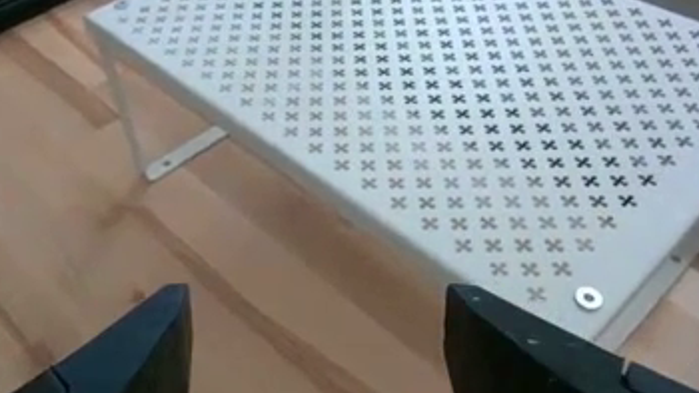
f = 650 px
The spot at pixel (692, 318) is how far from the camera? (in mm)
399mm
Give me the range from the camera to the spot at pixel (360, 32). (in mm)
356mm
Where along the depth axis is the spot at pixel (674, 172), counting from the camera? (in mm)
285mm
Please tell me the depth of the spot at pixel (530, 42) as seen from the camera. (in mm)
348mm
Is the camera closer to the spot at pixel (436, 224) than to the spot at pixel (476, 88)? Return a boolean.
True
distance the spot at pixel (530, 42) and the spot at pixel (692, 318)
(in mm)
190mm
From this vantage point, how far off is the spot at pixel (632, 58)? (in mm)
338mm
